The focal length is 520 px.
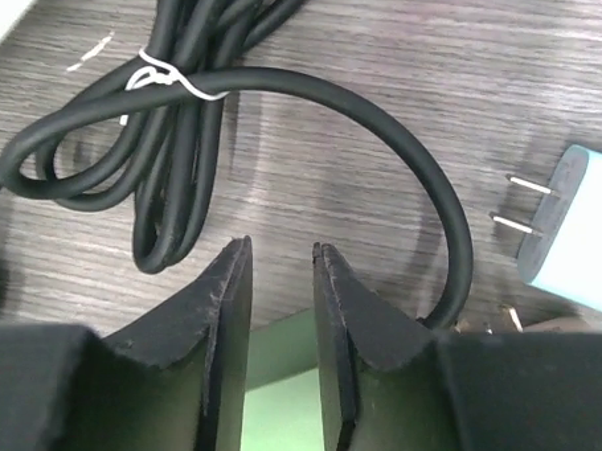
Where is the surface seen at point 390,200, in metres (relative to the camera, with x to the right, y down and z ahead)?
(0.030, -0.009, 0.174)

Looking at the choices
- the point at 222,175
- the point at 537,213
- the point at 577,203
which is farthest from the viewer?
the point at 222,175

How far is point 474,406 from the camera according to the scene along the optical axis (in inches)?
1.58

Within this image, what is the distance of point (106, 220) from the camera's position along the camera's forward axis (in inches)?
7.81

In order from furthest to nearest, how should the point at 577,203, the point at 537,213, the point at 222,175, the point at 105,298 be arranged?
the point at 105,298 → the point at 222,175 → the point at 537,213 → the point at 577,203

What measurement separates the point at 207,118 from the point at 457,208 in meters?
0.08

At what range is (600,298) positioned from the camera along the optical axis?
0.467 feet

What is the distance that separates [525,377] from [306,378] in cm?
11.7

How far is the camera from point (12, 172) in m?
0.16

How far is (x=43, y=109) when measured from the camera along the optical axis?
19.2 centimetres

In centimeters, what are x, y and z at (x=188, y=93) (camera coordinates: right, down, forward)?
(-3.2, -3.7, 14.4)

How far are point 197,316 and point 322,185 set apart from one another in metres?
0.10

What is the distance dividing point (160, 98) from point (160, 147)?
2.1 centimetres

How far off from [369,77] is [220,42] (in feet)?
0.16

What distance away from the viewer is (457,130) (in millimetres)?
164

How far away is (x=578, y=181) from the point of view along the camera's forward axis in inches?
5.47

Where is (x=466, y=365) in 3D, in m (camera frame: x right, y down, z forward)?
(0.013, 0.011, 0.041)

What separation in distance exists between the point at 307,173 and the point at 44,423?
0.15 m

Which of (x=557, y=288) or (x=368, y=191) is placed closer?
(x=557, y=288)

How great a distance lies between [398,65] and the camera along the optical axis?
0.16 m

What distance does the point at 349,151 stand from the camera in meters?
0.17

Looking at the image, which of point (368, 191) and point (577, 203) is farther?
point (368, 191)
